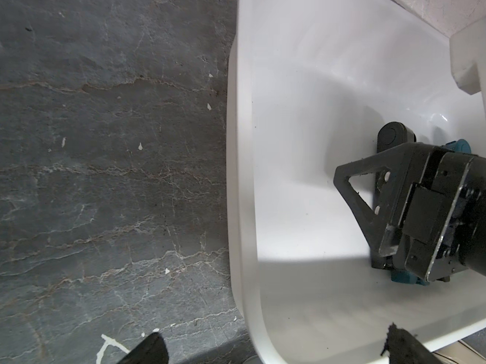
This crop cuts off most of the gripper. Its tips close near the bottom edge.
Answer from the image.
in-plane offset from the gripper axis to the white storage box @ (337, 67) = right: 2.2 inches / up: 3.8 inches
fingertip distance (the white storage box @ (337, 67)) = 9.5 inches
